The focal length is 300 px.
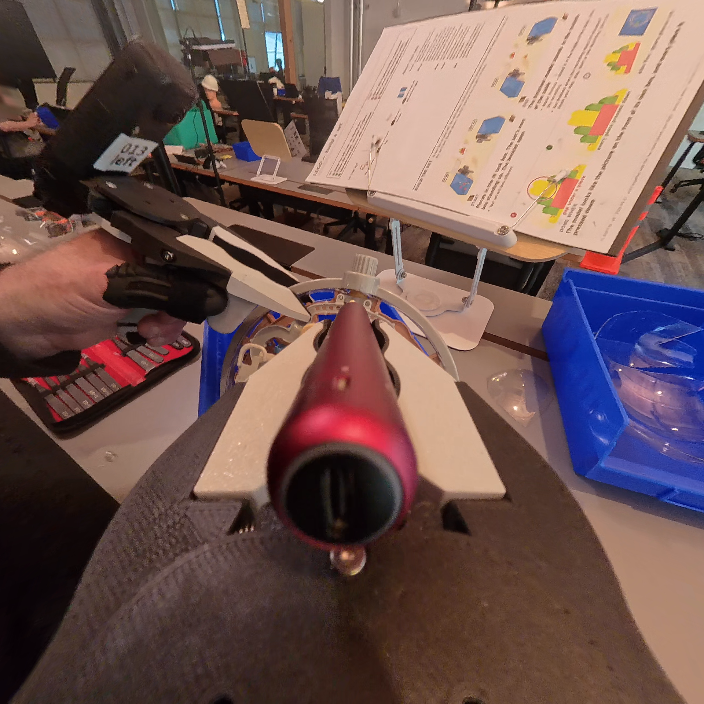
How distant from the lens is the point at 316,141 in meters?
3.92

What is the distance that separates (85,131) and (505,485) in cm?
27.0

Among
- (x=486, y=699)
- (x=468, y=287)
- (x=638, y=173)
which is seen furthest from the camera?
(x=468, y=287)

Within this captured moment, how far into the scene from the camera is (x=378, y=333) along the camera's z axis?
0.405 ft

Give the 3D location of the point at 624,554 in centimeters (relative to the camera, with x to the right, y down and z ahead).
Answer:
(24.5, 18.3, 26.6)

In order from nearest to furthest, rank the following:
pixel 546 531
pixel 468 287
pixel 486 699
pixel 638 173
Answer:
pixel 486 699 → pixel 546 531 → pixel 638 173 → pixel 468 287

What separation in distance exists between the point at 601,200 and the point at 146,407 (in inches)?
22.45

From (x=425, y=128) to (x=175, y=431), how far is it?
1.657ft

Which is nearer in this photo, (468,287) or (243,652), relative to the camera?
(243,652)

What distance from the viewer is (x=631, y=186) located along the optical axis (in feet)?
1.00

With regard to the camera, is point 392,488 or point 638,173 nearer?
point 392,488

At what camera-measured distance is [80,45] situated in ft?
15.30

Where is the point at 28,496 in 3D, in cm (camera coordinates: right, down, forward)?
(-29.3, 13.1, 26.7)

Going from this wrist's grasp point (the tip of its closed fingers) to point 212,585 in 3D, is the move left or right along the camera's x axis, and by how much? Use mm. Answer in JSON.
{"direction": "left", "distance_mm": 22}

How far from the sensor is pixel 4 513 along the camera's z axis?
0.26 meters

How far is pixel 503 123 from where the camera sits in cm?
36.5

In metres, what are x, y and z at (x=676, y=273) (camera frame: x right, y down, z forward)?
(2.949, -0.711, 2.683)

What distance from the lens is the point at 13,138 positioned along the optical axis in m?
2.97

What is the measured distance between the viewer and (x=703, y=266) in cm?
279.5

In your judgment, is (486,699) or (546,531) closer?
(486,699)

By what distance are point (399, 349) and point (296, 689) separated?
0.09m

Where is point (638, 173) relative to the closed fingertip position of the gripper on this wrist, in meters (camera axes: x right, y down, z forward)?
(0.294, -0.169, 0.152)

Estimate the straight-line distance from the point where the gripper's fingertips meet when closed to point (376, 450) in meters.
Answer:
0.11

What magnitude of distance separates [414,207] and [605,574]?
0.41 m

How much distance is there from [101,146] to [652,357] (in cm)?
59.2

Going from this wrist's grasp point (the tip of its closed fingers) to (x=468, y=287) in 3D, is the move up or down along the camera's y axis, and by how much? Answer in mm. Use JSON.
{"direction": "up", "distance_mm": 113}

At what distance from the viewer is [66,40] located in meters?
4.54
